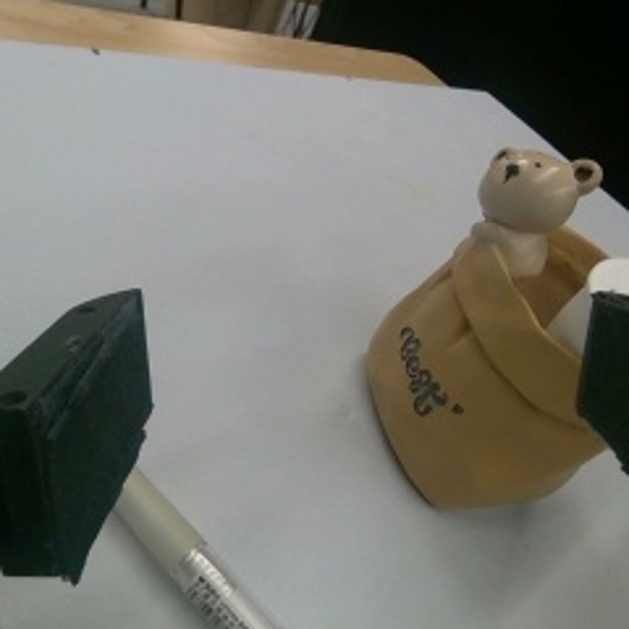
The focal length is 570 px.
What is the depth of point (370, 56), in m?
0.57
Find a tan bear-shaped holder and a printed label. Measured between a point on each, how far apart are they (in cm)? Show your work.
Tan bear-shaped holder: at (486, 394), depth: about 16.3 cm
Printed label: at (184, 567), depth: about 14.1 cm
Difference in the image plane: about 9.1 cm
Depth difference = 16.3 - 14.1 = 2.2 cm
Total distance = sqrt(difference in the image plane^2 + depth difference^2) = sqrt(9.1^2 + 2.2^2) = 9.4 cm
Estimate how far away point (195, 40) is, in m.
0.43
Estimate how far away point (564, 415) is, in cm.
15.2
